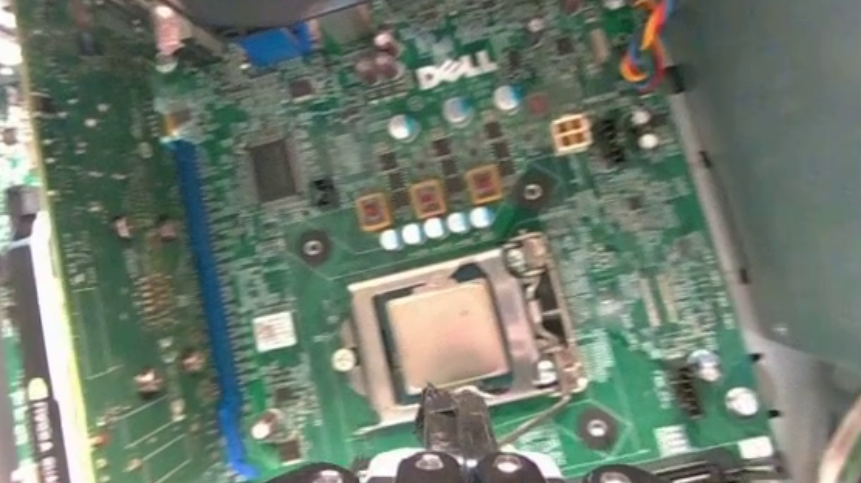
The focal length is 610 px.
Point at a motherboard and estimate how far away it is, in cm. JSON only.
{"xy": [327, 217], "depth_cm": 20.9}
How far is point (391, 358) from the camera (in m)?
0.20
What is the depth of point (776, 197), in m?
0.16
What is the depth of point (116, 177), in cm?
17.2
